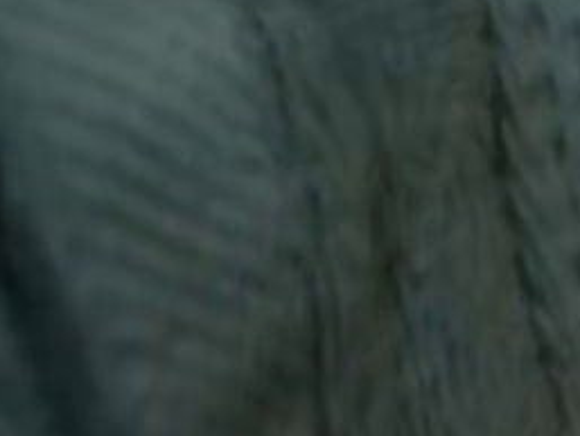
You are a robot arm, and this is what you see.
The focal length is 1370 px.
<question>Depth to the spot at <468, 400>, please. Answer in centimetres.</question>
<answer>11.4 cm</answer>
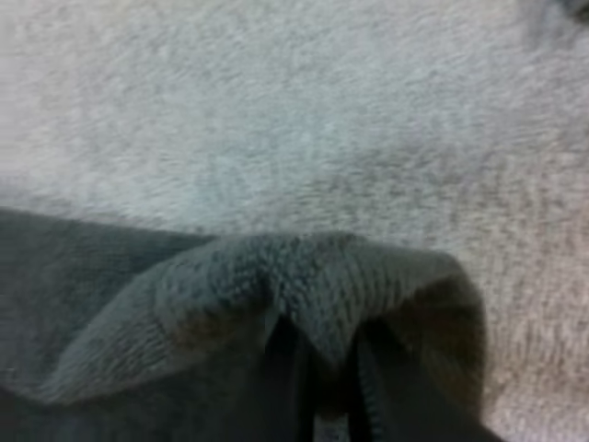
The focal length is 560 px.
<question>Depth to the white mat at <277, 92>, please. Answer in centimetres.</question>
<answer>18.1 cm</answer>
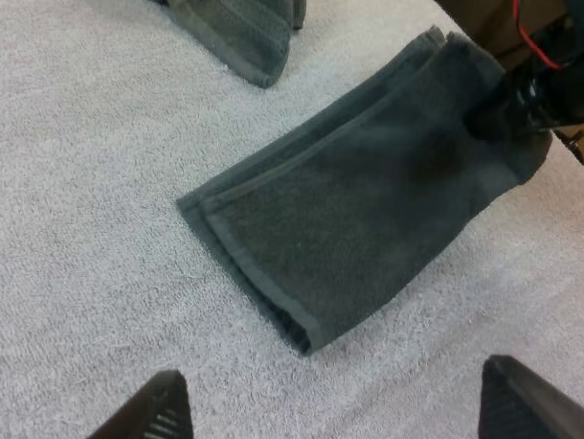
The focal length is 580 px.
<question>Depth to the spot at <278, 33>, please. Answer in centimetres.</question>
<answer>49.9 cm</answer>
